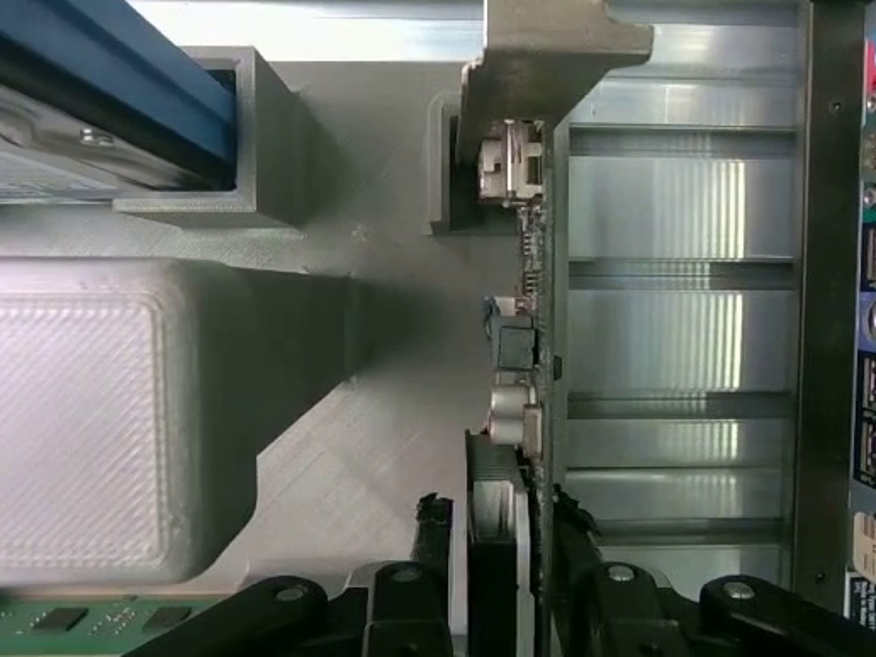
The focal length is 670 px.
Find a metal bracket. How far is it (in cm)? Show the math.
Pixel: (554, 41)
Edge pixels: (485, 46), (646, 59)
Apparent span = sqrt((646 - 485)**2 + (59 - 46)**2) = 162 px
Actual span ~ 2.0 cm
Distance from the camera = focal length * actual span / apparent span = 670 * 2.0 / 162 = 8.3 cm
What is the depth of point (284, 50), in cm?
19.6
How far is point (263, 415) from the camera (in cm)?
7.3
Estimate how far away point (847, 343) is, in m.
0.187
